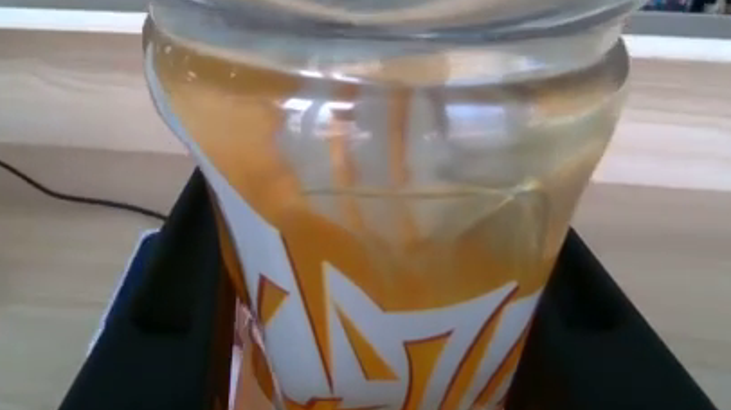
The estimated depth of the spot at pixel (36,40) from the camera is 0.536 m.
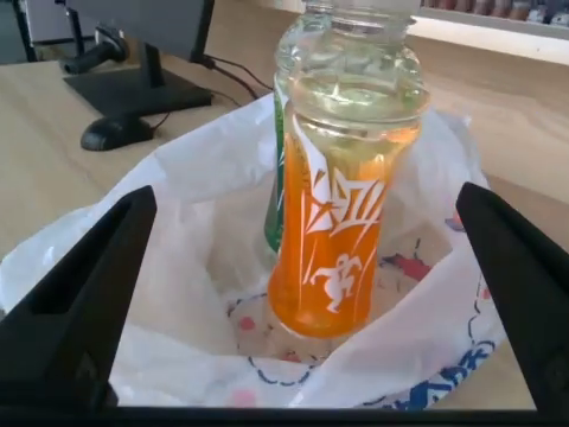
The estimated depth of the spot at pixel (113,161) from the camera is 0.399 m.
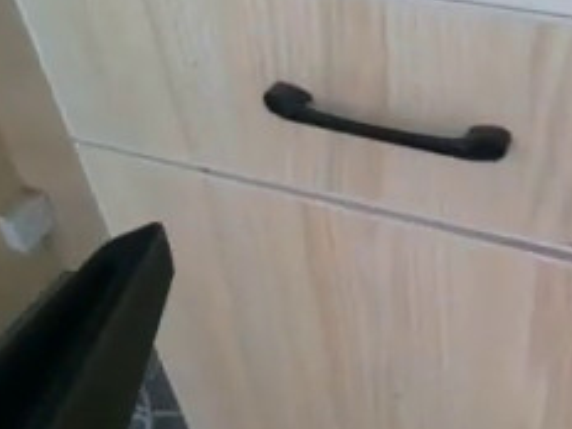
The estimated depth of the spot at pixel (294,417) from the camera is 0.597 m.
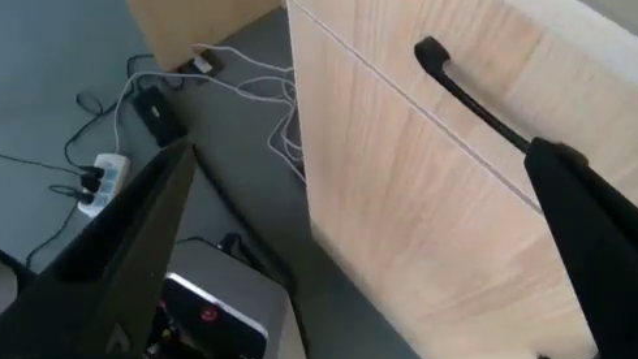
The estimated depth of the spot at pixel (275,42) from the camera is 1.316 m.
